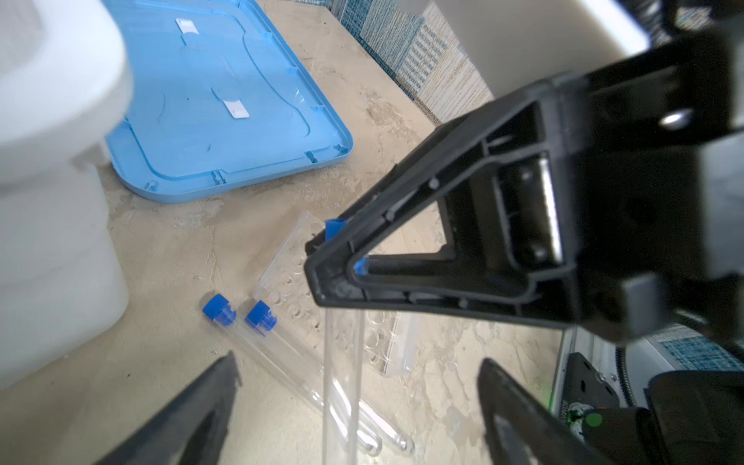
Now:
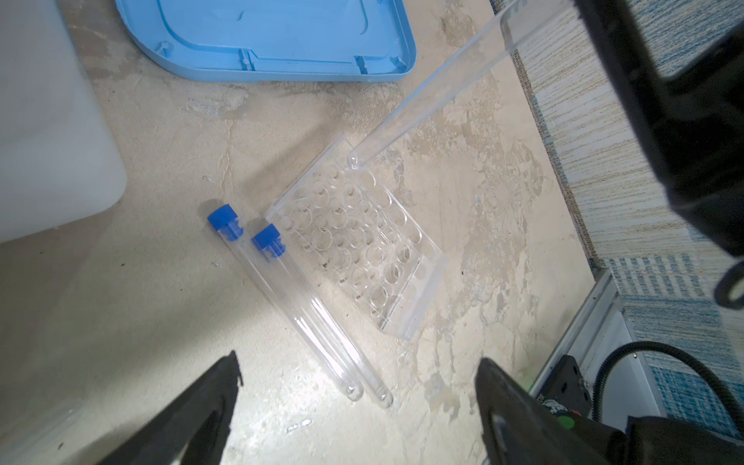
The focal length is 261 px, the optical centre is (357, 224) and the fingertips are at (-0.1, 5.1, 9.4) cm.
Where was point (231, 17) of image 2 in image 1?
[202, 150]
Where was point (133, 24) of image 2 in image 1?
[125, 175]
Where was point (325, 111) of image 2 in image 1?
[290, 198]
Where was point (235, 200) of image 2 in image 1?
[225, 289]
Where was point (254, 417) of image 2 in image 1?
out of view
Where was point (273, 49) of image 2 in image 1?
[239, 163]
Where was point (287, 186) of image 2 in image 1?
[268, 265]
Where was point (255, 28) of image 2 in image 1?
[223, 151]
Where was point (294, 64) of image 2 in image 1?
[257, 170]
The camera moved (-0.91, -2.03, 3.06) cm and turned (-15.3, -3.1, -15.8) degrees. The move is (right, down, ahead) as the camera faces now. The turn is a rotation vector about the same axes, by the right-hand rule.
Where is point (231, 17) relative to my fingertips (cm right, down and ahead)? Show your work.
In image 1: (202, 150)
Lens distortion: small
Corrected for the turn = (202, 150) rotated by (15.3, 3.1, 15.8) degrees = (238, 26)
Shift in y = 26 - 17 = 9 px, too small to triangulate
Depth: about 19.6 cm
Right of the camera: about -9.4 cm
Down from the camera: about -14.6 cm
From the fingertips = (right, down, depth) - fingertips = (-9.4, -14.6, 19.6) - (-0.1, 5.1, 9.4) = (-9.3, -19.7, 10.2) cm
Between the fingers? no
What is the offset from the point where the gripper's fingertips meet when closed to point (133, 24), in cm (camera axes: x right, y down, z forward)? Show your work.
In image 1: (125, 175)
Lens distortion: small
Corrected for the turn = (125, 175) rotated by (15.3, 3.1, 15.8) degrees = (156, 35)
Shift in x = 156 - 133 = 23 px
Pixels from centre = 156 - 357 = -201 px
Depth = (focal length * move right - pixels from centre * move ahead) / shift = (261 * (-0.91) - (-201) * 3.06) / 23 = (-237.51 - (-615.06)) / 23 = 377.55 / 23 = 16.4 cm
Right of the camera: about -14.1 cm
Down from the camera: about -11.8 cm
From the fingertips = (right, down, depth) - fingertips = (-14.1, -11.8, 16.4) - (-0.1, 5.1, 9.4) = (-14.0, -16.9, 7.0) cm
Between the fingers? no
